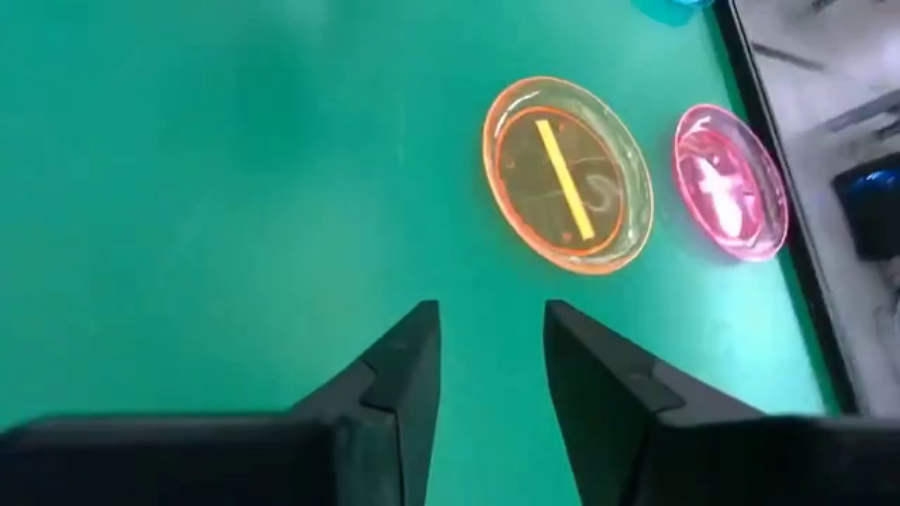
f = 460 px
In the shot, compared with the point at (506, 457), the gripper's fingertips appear higher.
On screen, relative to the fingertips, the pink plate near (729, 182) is higher.
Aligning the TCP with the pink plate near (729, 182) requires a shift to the right.
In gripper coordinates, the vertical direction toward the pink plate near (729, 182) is down.
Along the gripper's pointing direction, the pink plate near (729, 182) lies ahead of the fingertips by 33cm.
